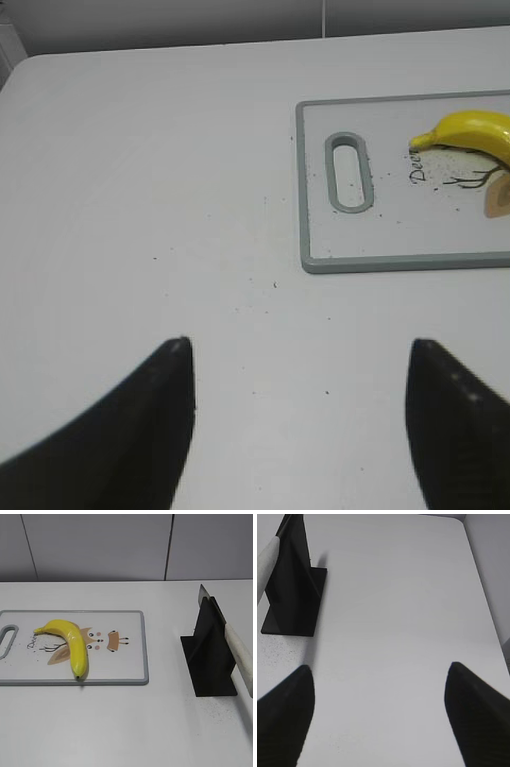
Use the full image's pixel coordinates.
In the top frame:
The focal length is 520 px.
[request] left or right of the jaws: the board at (373, 250)
[reply] Right
[request] How far ahead, along the approach direction, is the board at (373, 250) from the gripper fingers?
[reply] 0.296 m
